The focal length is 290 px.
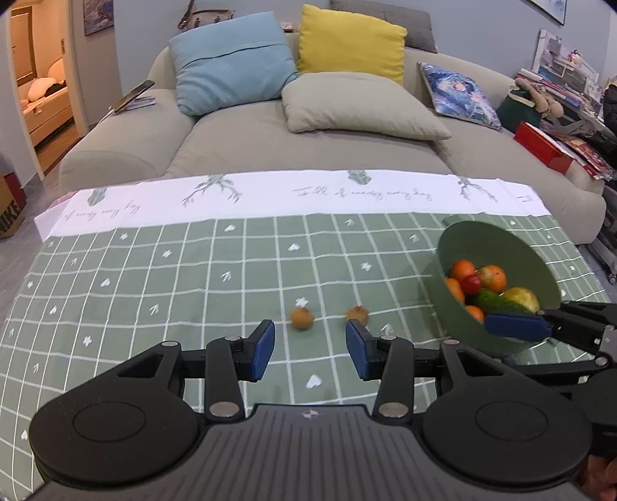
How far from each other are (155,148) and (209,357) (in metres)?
0.71

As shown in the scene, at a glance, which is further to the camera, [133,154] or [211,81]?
[211,81]

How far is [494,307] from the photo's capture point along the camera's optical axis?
0.921 feet

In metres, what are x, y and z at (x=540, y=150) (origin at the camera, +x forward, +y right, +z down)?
(0.800, 0.907, -0.421)

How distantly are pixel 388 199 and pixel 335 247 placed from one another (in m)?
0.18

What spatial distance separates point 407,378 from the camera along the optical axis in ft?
0.24

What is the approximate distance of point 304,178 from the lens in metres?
0.55

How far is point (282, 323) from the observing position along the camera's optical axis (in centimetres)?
32.5

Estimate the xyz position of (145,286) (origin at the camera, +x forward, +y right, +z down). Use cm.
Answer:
(34.5, -22.4, 4.0)

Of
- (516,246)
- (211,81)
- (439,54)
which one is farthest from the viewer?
(439,54)

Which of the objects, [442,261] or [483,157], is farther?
[483,157]

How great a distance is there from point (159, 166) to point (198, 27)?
2.668 feet

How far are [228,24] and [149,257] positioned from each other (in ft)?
3.20

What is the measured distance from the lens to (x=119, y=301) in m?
0.32

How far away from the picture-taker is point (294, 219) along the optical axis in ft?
1.51

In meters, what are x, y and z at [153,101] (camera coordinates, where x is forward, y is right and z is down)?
(0.731, -0.507, -0.506)

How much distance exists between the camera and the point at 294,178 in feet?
1.80

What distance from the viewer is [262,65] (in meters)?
0.83

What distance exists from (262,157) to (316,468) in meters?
0.63

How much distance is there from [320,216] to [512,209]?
46.3 centimetres

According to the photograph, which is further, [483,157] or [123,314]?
[483,157]

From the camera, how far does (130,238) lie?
0.41 meters

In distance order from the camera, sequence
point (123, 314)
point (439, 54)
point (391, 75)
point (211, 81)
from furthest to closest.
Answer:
point (439, 54), point (391, 75), point (211, 81), point (123, 314)
